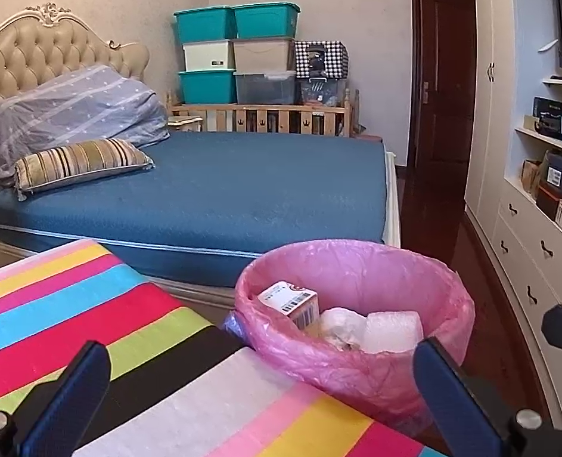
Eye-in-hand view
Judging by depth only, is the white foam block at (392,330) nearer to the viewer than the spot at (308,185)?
Yes.
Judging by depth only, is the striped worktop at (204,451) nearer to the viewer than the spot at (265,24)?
Yes.
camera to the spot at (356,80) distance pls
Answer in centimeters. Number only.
367.3
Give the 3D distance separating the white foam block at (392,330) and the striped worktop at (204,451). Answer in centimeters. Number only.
23.6
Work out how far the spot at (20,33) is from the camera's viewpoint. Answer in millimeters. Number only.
1537
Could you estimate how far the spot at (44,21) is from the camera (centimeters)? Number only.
170.2
